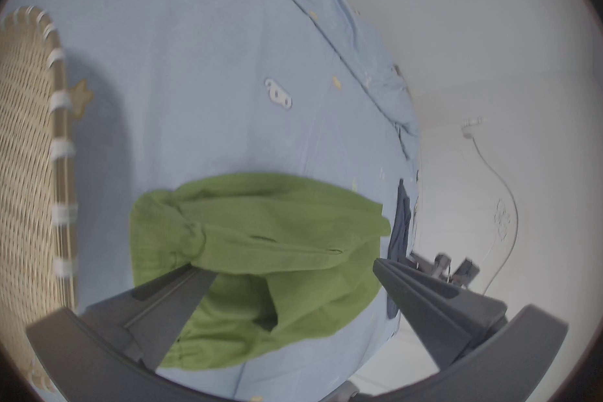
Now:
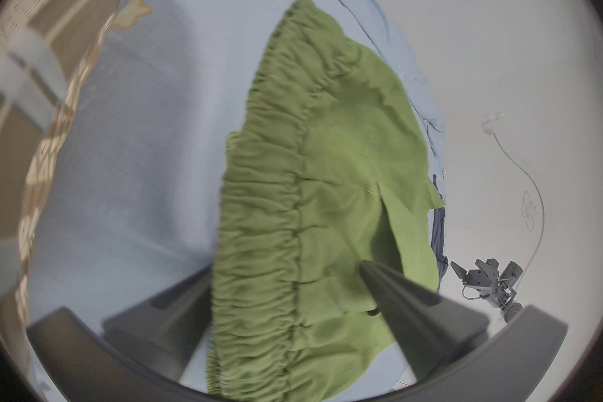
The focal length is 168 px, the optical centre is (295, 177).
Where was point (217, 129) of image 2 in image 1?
[142, 188]
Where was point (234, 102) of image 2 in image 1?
[152, 166]
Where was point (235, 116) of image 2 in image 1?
[153, 176]
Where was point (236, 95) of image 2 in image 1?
[153, 160]
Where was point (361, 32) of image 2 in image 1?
[322, 41]
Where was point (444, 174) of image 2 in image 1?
[419, 175]
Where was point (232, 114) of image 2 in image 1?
[151, 176]
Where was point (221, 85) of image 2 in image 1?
[142, 155]
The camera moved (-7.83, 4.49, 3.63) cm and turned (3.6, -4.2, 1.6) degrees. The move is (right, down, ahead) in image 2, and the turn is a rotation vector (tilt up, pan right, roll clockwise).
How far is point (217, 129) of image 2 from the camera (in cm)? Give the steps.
In image 1: (142, 188)
Lens distortion: too large to triangulate
Depth ~ 8.1 cm
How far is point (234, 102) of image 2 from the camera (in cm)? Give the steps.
In image 1: (152, 166)
Lens distortion: too large to triangulate
Depth ~ 8.9 cm
